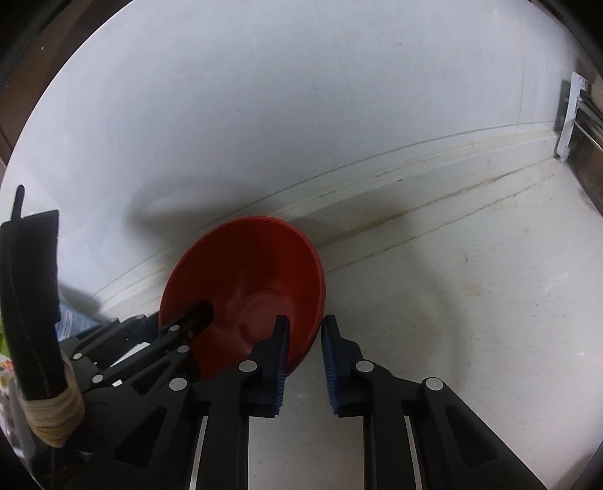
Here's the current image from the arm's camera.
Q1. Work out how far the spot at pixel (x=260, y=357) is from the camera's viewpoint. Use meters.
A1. Estimated at 0.087 m.

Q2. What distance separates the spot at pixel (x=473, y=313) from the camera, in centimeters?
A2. 13.7 cm.

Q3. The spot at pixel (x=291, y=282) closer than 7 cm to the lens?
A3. nope

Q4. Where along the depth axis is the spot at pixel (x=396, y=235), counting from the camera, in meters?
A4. I'd say 0.193 m.

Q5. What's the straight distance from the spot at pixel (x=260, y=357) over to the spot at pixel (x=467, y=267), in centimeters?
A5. About 17.0 cm, straight-line.

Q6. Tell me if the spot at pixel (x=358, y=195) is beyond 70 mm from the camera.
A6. yep

